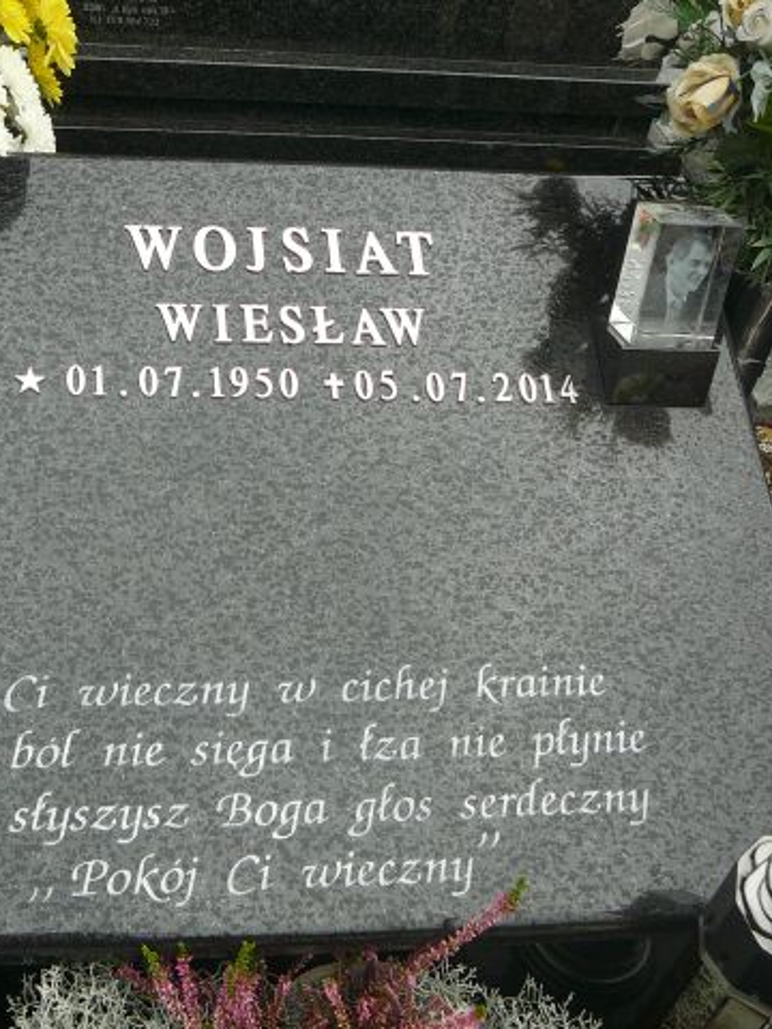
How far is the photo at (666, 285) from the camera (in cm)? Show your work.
Opposite edges: (691, 204), (656, 349)
Actual size: about 11.6 cm
Apparent size = sqrt((691 - 656)^2 + (349 - 204)^2) = 149 px
Focal length: about 1390 px
Distance = focal length * actual size / apparent size = 1390 * 11.6 / 149 = 108.2 cm
